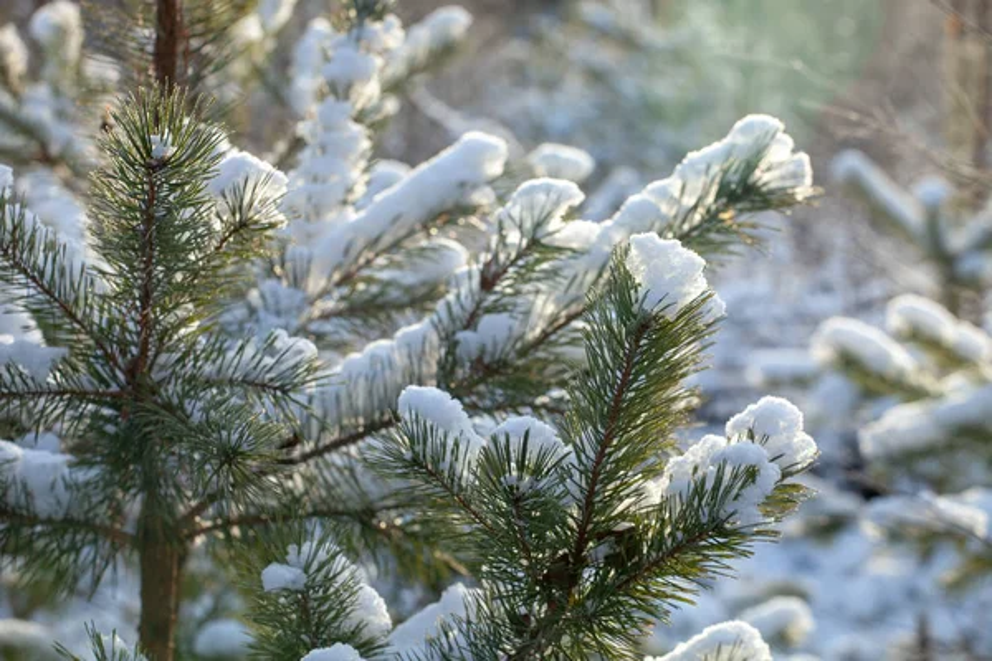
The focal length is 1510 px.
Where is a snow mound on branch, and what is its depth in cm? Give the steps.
Location: (324, 572)
Edge pixels: (273, 562), (391, 618)
Size in the image = √((391 - 273)² + (618 - 562)²) = 131 px
Real size ≈ 7.2 cm
Distance from the camera = focal length × real size / size in the image = 1510 × 7.2 / 131 = 83.0 cm
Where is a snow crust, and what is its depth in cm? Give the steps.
Location: (668, 275)
Edge pixels: (630, 240), (718, 316)
Size in the image = √((718 - 630)² + (316 - 240)²) = 116 px
Real size ≈ 5.8 cm
Distance from the camera = focal length × real size / size in the image = 1510 × 5.8 / 116 = 75.5 cm
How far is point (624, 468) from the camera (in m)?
0.792
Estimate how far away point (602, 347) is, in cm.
77.0
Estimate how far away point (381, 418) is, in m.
1.040
